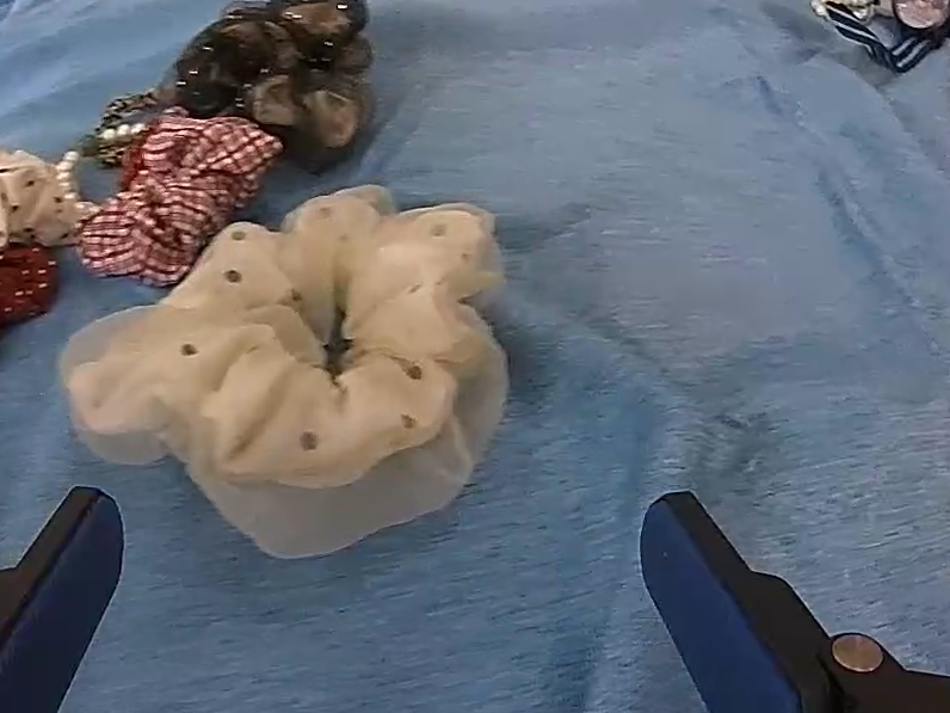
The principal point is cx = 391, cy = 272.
Q1. What is the position of the cream dotted scrunchie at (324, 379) expressed in the camera frame? Axes: x right, y down, z forward. Answer in cm.
A1. (-1.5, 2.1, 18.9)

